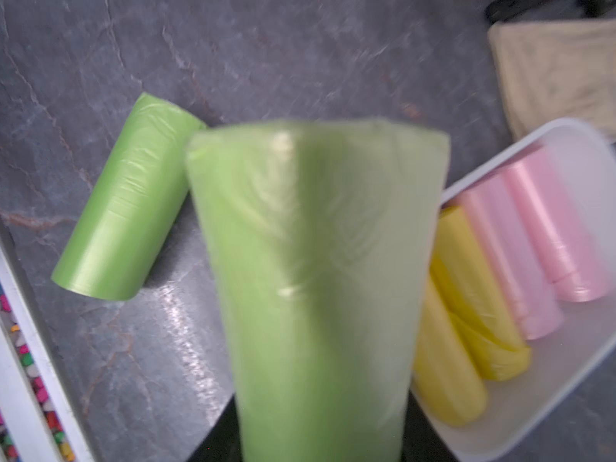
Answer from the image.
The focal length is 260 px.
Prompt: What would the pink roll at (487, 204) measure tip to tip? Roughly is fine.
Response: That's around 0.13 m.

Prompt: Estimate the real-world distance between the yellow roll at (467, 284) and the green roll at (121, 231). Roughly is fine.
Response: It comes to 0.24 m.

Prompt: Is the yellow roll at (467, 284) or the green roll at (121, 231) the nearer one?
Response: The green roll is nearer the lens.

